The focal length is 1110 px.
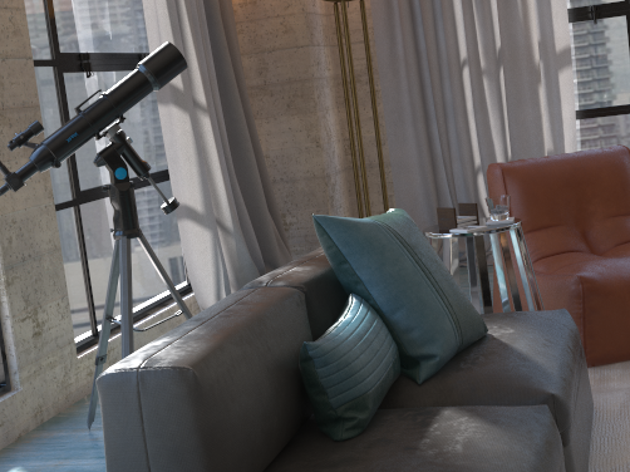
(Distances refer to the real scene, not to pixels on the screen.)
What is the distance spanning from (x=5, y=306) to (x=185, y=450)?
2356mm

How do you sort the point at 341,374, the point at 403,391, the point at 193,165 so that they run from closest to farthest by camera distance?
the point at 341,374
the point at 403,391
the point at 193,165

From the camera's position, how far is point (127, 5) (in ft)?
18.6

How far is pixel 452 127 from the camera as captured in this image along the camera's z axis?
22.6 feet

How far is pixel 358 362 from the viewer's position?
257 centimetres

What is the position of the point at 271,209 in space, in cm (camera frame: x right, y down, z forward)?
(-25, -16, 642)

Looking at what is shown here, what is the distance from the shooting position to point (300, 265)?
3124 mm

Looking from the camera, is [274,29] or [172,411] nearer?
[172,411]

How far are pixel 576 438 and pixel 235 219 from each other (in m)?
3.15

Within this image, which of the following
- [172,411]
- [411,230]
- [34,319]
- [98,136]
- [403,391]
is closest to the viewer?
[172,411]

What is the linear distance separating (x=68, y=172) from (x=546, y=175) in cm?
210

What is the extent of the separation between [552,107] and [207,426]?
4.94m

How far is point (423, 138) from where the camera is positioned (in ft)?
22.5

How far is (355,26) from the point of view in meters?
7.12

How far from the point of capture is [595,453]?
3.30m

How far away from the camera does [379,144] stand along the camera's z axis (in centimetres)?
628

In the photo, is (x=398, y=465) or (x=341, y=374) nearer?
(x=398, y=465)

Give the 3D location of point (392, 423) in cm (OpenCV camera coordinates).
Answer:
(18, 43, 257)

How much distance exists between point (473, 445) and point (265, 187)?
4.17m

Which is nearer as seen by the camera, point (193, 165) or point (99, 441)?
point (99, 441)

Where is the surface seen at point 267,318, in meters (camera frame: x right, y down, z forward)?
(-0.11, 0.19, 2.55)

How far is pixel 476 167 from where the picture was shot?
6.85 meters

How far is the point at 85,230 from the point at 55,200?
11.2 inches
